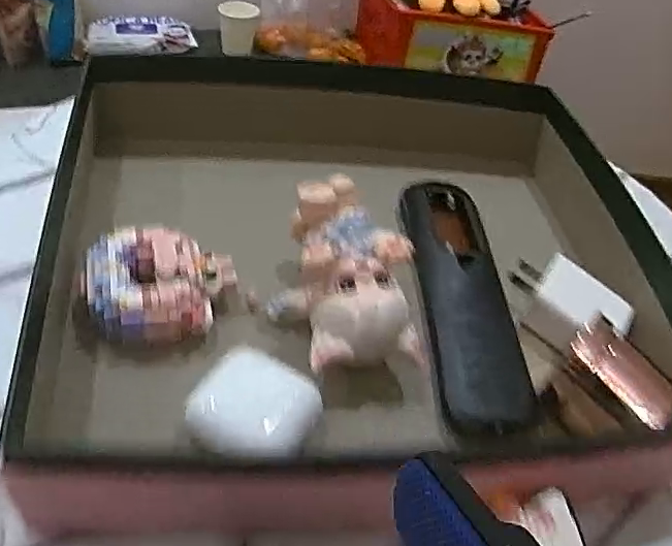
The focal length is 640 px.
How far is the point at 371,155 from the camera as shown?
0.375m

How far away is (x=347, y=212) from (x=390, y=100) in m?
0.127

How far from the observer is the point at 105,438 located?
219 mm

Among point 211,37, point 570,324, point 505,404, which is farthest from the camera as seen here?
point 211,37

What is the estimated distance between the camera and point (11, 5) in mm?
903

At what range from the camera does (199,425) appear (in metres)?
0.217

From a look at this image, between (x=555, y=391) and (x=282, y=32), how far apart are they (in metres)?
0.983

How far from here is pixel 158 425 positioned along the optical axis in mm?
228

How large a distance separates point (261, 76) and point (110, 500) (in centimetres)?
24.1

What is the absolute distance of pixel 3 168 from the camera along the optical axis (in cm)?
31.3

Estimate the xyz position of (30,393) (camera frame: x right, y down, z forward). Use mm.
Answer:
(-94, 39, 180)

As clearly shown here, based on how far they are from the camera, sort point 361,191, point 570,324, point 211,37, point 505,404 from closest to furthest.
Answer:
point 505,404, point 570,324, point 361,191, point 211,37

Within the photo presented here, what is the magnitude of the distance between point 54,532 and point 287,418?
9.1cm

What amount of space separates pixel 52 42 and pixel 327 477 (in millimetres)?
1014

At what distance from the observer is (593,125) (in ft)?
5.198

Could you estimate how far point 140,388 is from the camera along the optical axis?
0.238 meters

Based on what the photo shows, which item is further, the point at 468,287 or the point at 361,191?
the point at 361,191

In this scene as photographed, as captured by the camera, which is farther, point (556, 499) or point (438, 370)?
point (438, 370)

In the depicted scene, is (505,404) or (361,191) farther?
(361,191)

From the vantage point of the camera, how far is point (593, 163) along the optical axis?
0.338 metres

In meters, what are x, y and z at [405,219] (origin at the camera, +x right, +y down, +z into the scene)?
(0.037, -0.027, 0.332)

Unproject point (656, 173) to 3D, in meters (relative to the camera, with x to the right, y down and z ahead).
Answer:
(1.015, -0.287, 1.775)

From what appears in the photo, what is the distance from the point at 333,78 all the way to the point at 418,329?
15.0 centimetres
